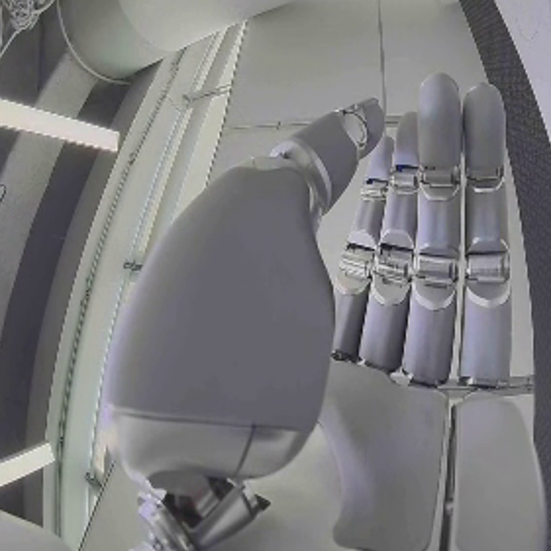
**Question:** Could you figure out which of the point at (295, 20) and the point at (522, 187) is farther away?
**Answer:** point at (295, 20)

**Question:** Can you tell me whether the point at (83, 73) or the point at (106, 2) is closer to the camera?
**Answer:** point at (106, 2)

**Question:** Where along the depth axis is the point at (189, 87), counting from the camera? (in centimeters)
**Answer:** 169

